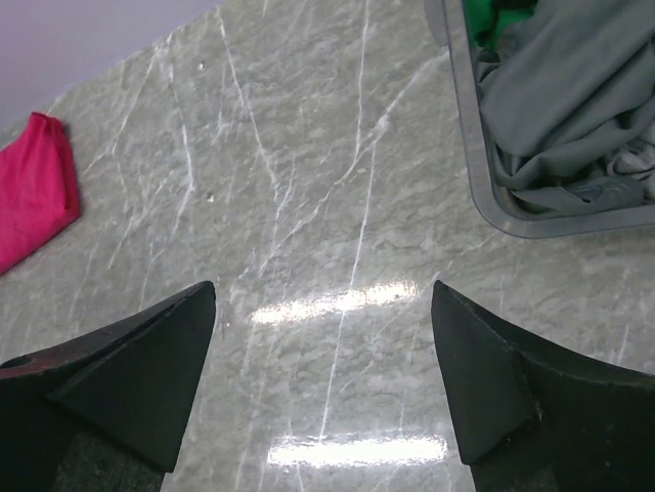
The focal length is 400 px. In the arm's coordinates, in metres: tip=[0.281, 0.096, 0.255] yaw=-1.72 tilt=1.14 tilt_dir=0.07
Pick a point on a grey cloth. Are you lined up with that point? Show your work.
Grey cloth: pixel (567, 97)
Spot straight below the gripper: (450, 316)
Gap right in the picture ≈ 0.103 m
Gap up in the picture ≈ 0.135 m
Picture right, in the arm's axes = (cos(yaw), sin(yaw)) = (cos(-1.72), sin(-1.72)) = (-0.149, -0.989)
Picture up, in the arm's axes = (-sin(yaw), cos(yaw)) = (0.989, -0.149)
Move = gap right × picture right + gap up × picture up = 0.103 × (-0.149, -0.989) + 0.135 × (0.989, -0.149) = (0.118, -0.122) m
Goal = tip + move = (0.281, 0.096) + (0.118, -0.122) = (0.399, -0.026) m
Length of the move = √(0.118² + (-0.122)²) = 0.170 m
Lined up (within 0.02 m)? 0.170 ≥ 0.02, so no
